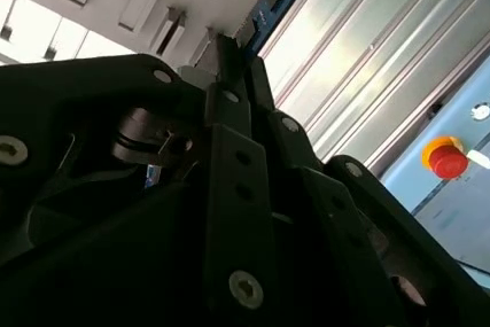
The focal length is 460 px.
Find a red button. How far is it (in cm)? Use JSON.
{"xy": [448, 162], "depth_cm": 38.4}
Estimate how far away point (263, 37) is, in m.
0.156
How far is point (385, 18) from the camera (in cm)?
37.6
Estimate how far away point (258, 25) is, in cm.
16.0
